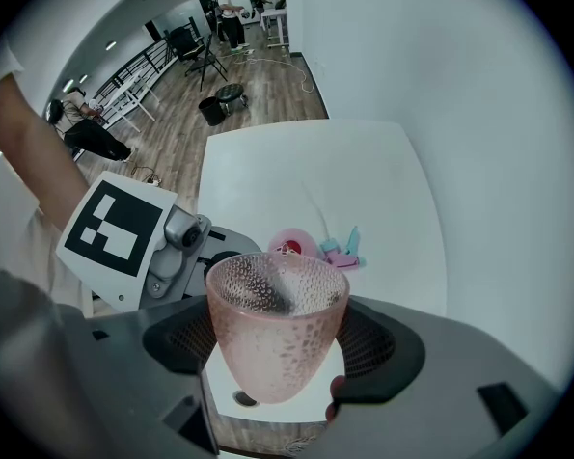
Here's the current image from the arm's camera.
The spot at (x=340, y=195) or the spot at (x=166, y=121): which one is nearer the camera?
A. the spot at (x=340, y=195)
B. the spot at (x=166, y=121)
-> A
The spot at (x=370, y=175) or the spot at (x=229, y=120): which one is nearer the camera?
A. the spot at (x=229, y=120)
B. the spot at (x=370, y=175)
-> B
The spot at (x=269, y=240) or the spot at (x=317, y=98): which one is nearer the camera?
A. the spot at (x=269, y=240)
B. the spot at (x=317, y=98)
-> A
